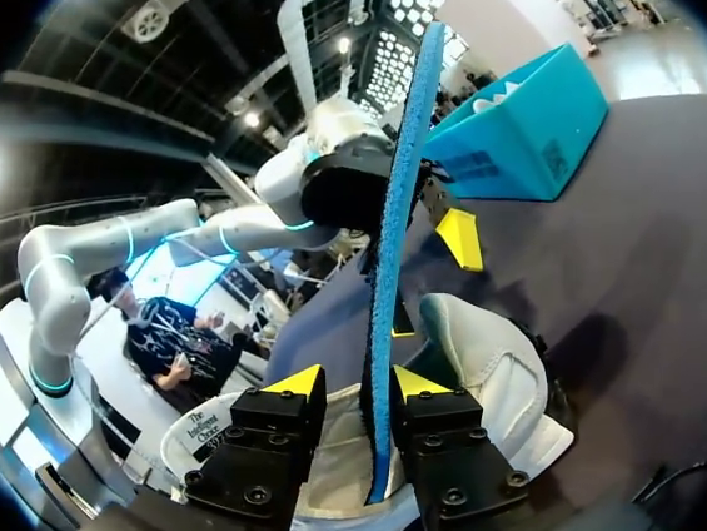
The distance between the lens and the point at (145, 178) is 429 centimetres.
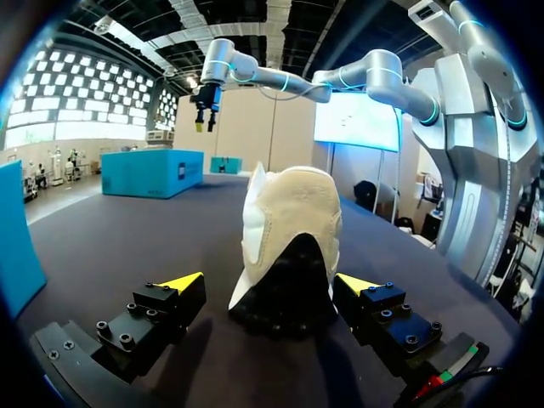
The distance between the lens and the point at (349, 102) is 166 centimetres.
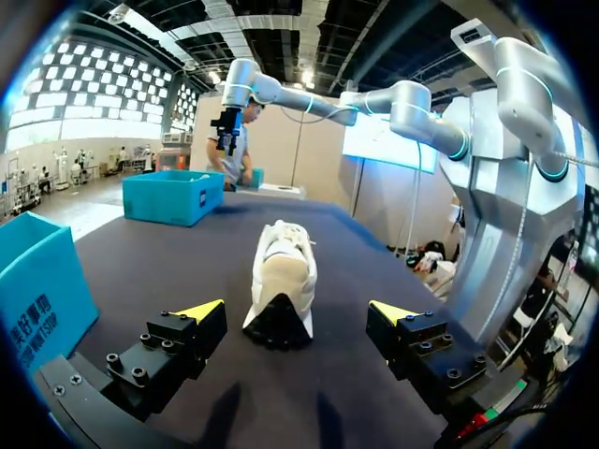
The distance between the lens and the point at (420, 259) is 227 centimetres.
